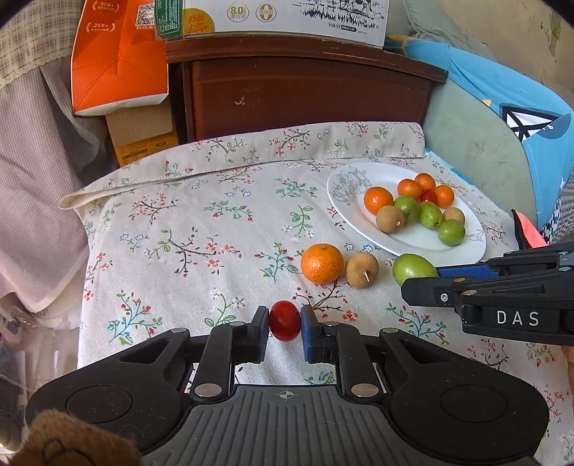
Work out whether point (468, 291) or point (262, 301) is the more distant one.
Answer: point (262, 301)
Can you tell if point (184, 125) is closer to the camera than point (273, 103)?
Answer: nope
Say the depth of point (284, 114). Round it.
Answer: 0.36m
